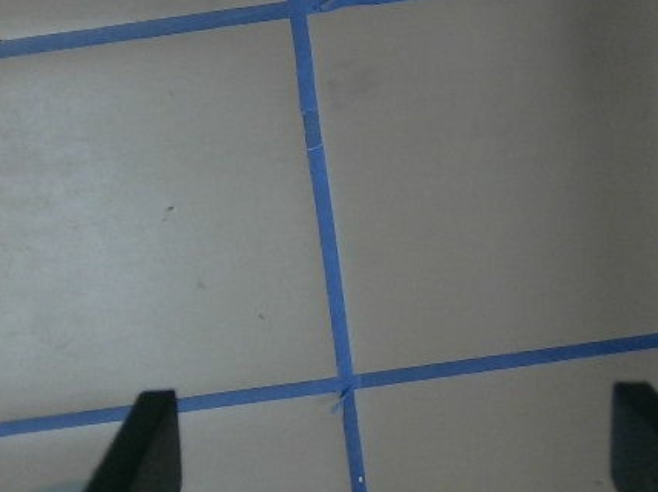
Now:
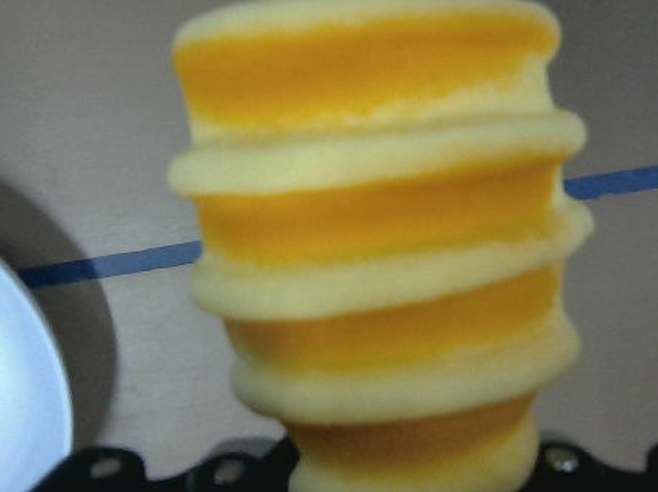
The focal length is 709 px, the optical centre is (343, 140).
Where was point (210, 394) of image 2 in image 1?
[149, 145]
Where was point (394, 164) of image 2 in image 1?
out of view
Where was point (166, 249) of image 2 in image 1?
[119, 28]
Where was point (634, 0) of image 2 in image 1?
out of view
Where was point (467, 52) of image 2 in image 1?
out of view
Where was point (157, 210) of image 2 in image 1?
out of view
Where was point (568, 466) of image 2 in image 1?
on the gripper
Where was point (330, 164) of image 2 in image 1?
out of view
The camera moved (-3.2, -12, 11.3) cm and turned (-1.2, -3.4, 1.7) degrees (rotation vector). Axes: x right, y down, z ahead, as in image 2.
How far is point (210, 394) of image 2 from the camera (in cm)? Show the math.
In image 1: (149, 145)
Lens distortion: small
With the camera's turn undone = (149, 145) rotated by (1.2, 3.4, -1.7) degrees = (194, 135)
Disparity in y = 135 - 394 = -259 px
Pixels from centre = 135 - 140 = -5 px
Depth = (focal length · move down - pixels from centre · move ahead) / disparity = (709 · (-12) - (-5) · 11.3) / (-259) = (-8508 - (-56.5)) / (-259) = -8451.5 / (-259) = 32.6 cm
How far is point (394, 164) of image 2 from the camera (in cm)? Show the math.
In image 1: out of view, so can't triangulate
Depth by eye ≈ 9.3 cm
